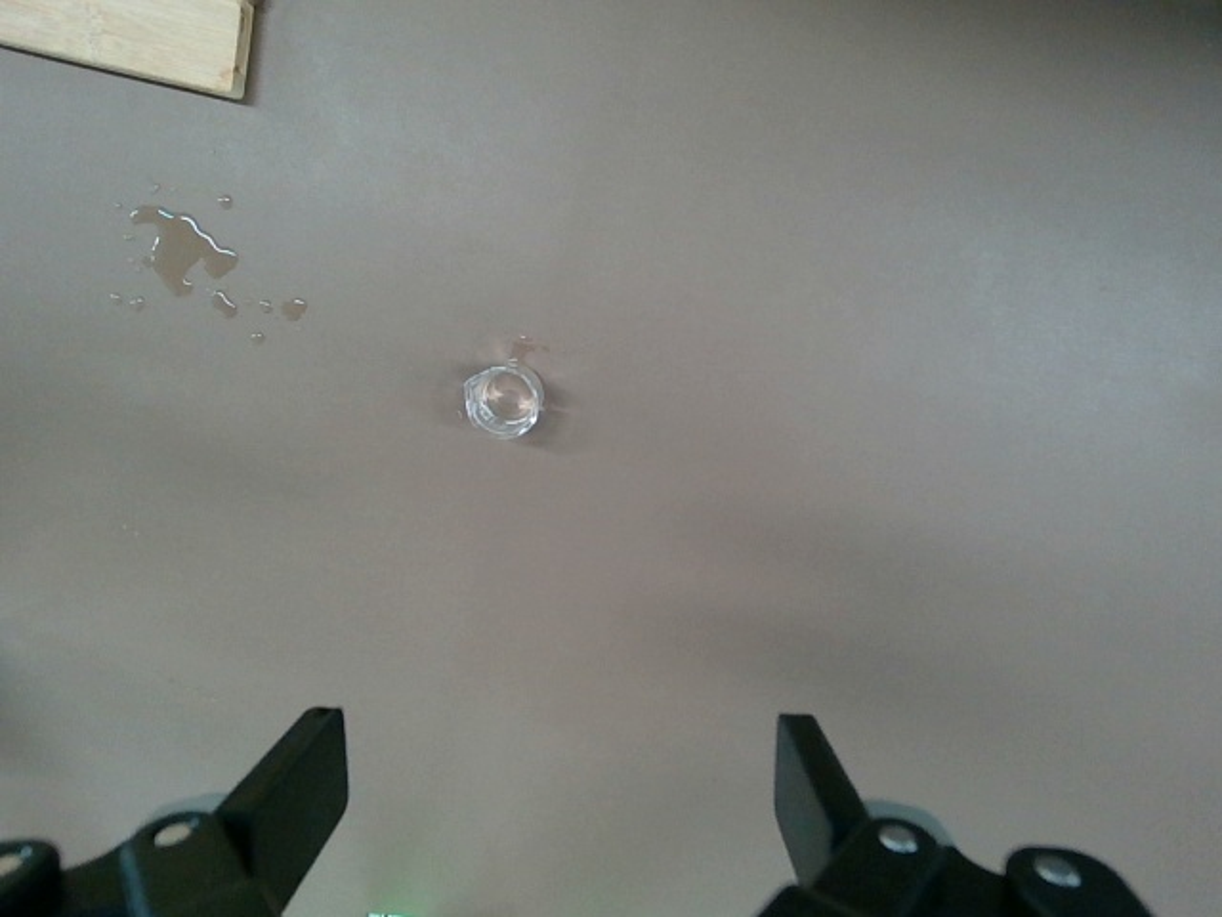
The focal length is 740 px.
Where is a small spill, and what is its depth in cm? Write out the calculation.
Location: (180, 243)
Edges: (154, 268), (198, 224)
Size in the image = √((198 − 154)² + (268 − 224)²) = 62 px
Physical size ≈ 4.6 cm
Depth = focal length × physical size ÷ size in the image = 740 × 4.6 ÷ 62 = 54.9 cm
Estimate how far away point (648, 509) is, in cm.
57.1
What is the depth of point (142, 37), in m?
0.48
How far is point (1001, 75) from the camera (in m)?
0.50
